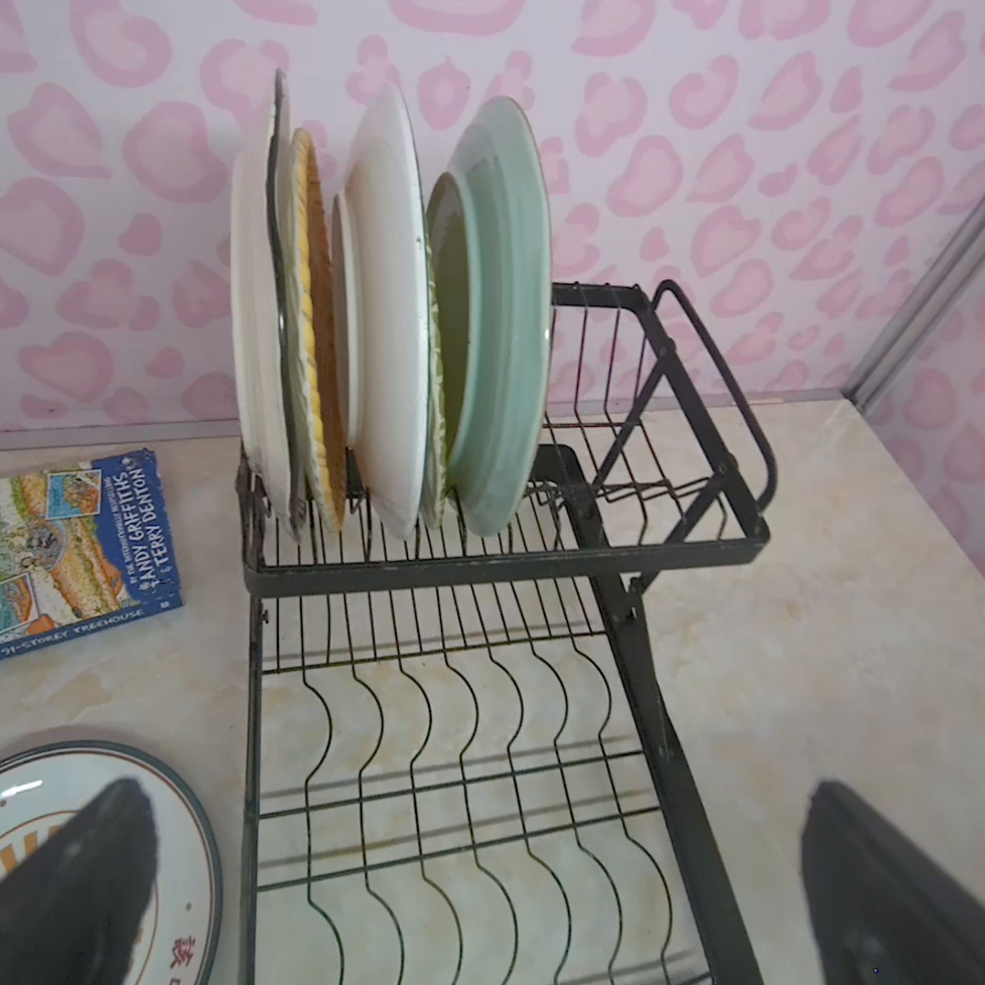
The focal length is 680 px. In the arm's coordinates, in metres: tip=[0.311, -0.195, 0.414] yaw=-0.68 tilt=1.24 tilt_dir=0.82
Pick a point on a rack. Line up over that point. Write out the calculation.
Rack: pixel (485, 880)
Spot straight below the gripper: below the picture
Error right in the picture ≈ 0.090 m
Error up in the picture ≈ 0.083 m
Picture right, in the arm's axes = (cos(yaw), sin(yaw)) = (cos(-0.68), sin(-0.68)) = (0.778, -0.629)
Picture up, in the arm's axes = (-sin(yaw), cos(yaw)) = (0.629, 0.778)
Move = error right * picture right + error up * picture up = 0.090 * (0.778, -0.629) + 0.083 * (0.629, 0.778) = (0.122, 0.008) m
Target = tip + move = (0.311, -0.195) + (0.122, 0.008) = (0.433, -0.187) m
Length of the move = sqrt(0.122^2 + 0.008^2) = 0.122 m
Lined up before the move (within 0.02 m)? 0.122 >= 0.02, so no
